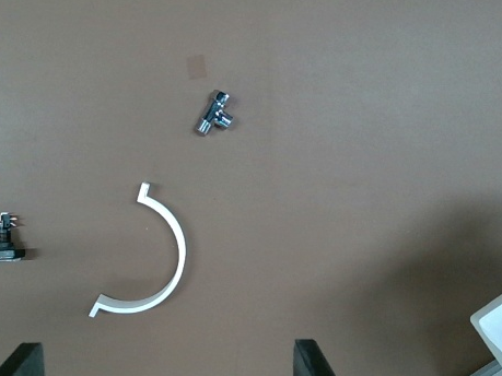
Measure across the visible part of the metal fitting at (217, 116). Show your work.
Real span ≈ 3.8 cm
Edges: (204, 109), (230, 123)
Span in the image = √((230 - 204)² + (123 - 109)²) = 30 px
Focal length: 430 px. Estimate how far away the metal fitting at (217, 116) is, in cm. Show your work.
Depth = focal length · real span / span in the image = 430 · 3.8 / 30 = 54.5 cm
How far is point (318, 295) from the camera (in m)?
0.578
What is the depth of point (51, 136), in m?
0.566
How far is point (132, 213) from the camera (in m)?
0.573
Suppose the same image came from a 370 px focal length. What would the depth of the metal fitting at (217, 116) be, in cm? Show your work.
Depth = focal length · real span / span in the image = 370 · 3.8 / 30 = 46.9 cm
